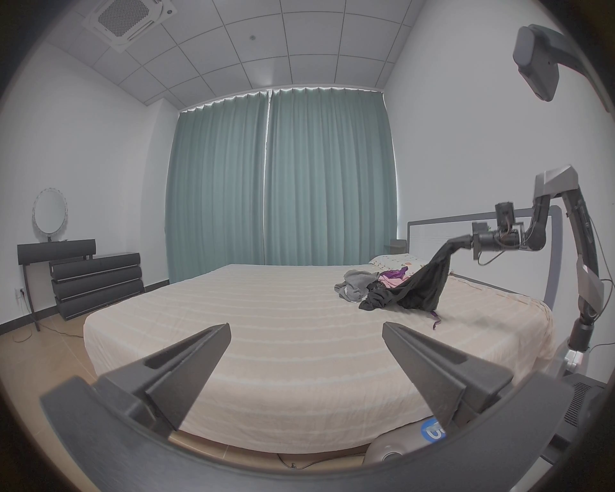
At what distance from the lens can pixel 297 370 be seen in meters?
0.33

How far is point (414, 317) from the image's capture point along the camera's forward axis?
1.764ft

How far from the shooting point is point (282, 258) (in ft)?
6.73

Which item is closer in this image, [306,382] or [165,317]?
[306,382]

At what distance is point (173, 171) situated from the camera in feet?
6.56

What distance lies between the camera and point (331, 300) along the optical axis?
30.08 inches

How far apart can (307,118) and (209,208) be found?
179.4cm

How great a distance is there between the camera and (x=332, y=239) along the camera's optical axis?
79.21 inches

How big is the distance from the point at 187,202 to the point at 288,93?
2.16m

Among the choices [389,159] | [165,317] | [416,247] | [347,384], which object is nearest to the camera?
[347,384]

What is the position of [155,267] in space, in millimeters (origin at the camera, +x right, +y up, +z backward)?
(-2232, -323, -1906)

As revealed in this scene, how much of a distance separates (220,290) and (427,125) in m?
2.14

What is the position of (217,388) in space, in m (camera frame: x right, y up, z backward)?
(-0.199, -0.314, -0.267)

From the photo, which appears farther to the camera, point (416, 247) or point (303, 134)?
point (303, 134)

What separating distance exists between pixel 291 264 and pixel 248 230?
27.61 inches

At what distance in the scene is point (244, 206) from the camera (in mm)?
2014

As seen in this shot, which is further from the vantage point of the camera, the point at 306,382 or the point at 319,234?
the point at 319,234

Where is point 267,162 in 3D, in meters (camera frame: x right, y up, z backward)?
(-0.502, 1.073, -1.960)

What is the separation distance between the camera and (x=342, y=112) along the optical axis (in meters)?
1.87

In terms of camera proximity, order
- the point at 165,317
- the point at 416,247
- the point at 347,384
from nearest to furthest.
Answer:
the point at 347,384 < the point at 165,317 < the point at 416,247

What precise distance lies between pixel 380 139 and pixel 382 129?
0.17m

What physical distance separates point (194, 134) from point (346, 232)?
271.3cm

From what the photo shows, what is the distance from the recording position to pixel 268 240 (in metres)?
2.04
